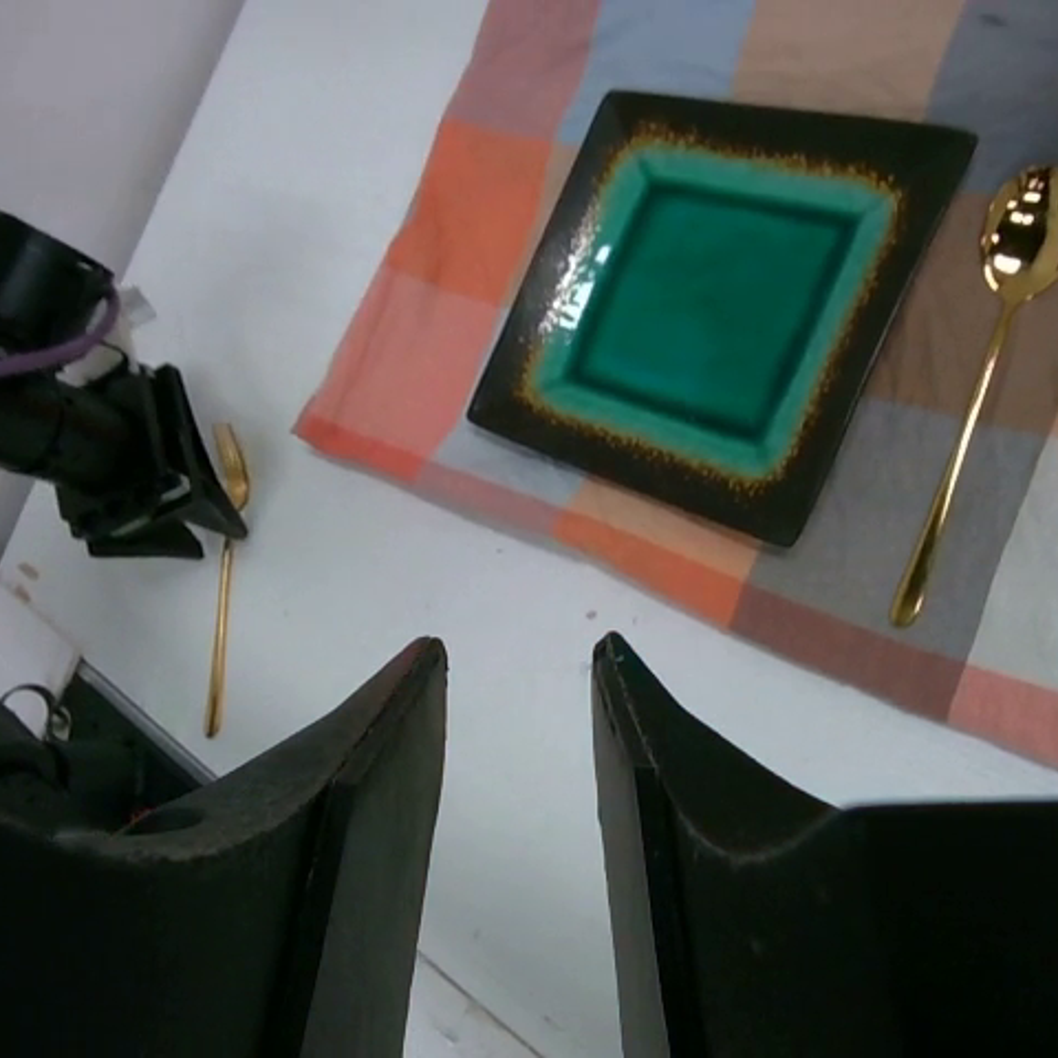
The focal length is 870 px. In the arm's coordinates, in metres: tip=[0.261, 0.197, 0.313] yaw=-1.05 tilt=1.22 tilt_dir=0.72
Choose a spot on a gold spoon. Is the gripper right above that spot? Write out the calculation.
Gold spoon: at (1032, 232)
Where the gripper would land: (845, 737)
Offset right in the picture ≈ 0.106 m
Offset up in the picture ≈ 0.204 m
Picture right, in the arm's axes = (cos(yaw), sin(yaw)) = (cos(-1.05), sin(-1.05)) = (0.498, -0.867)
Picture up, in the arm's axes = (-sin(yaw), cos(yaw)) = (0.867, 0.498)
Move = offset right × picture right + offset up × picture up = 0.106 × (0.498, -0.867) + 0.204 × (0.867, 0.498) = (0.230, 0.010) m
New position = tip + move = (0.261, 0.197) + (0.230, 0.010) = (0.491, 0.207) m
Length of the move = √(0.230² + 0.010²) = 0.230 m
Lined up (within 0.02 m)? 0.230 ≥ 0.02, so no
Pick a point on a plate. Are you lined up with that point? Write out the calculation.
Plate: at (717, 276)
Where the gripper would land: (845, 737)
Offset right in the picture ≈ -0.035 m
Offset up in the picture ≈ 0.233 m
Picture right, in the arm's axes = (cos(yaw), sin(yaw)) = (cos(-1.05), sin(-1.05)) = (0.498, -0.867)
Picture up, in the arm's axes = (-sin(yaw), cos(yaw)) = (0.867, 0.498)
Move = offset right × picture right + offset up × picture up = -0.035 × (0.498, -0.867) + 0.233 × (0.867, 0.498) = (0.185, 0.146) m
New position = tip + move = (0.261, 0.197) + (0.185, 0.146) = (0.446, 0.343) m
Length of the move = √(0.185² + 0.146²) = 0.236 m
Lined up (within 0.02 m)? 0.236 ≥ 0.02, so no
